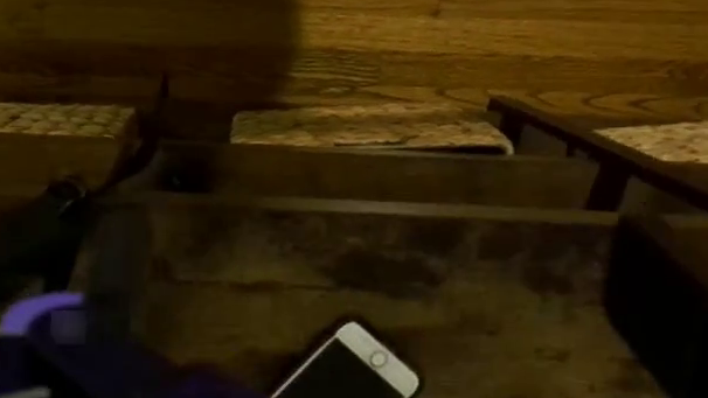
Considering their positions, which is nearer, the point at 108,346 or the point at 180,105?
the point at 108,346

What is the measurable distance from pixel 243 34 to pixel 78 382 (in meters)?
1.180

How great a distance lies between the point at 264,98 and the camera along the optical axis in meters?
1.269

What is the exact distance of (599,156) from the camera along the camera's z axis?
92.4 cm

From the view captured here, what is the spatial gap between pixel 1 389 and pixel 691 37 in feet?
4.406

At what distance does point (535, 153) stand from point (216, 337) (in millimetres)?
661

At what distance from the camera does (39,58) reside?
121.8 cm

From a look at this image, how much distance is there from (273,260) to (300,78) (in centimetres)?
76.5

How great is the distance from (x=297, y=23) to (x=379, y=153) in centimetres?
44.5

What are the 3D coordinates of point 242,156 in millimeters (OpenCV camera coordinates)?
(-111, -42, 846)

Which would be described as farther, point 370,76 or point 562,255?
point 370,76

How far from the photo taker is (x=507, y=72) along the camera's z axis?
1300 mm

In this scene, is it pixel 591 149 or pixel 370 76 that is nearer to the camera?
pixel 591 149

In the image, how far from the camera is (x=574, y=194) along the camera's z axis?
2.983 feet

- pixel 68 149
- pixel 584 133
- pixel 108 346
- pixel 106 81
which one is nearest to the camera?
pixel 108 346

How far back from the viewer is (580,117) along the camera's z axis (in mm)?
1328

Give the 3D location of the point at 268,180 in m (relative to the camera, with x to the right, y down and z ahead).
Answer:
(-0.087, -0.019, 0.856)

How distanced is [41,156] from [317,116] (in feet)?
1.324

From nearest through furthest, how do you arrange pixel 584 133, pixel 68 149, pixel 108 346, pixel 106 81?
pixel 108 346
pixel 68 149
pixel 584 133
pixel 106 81

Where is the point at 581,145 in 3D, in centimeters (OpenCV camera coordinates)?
(23.9, -5.9, 96.8)

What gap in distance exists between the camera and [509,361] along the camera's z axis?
570 mm

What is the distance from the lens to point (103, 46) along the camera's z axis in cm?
122.4

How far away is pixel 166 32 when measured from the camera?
123.0 centimetres
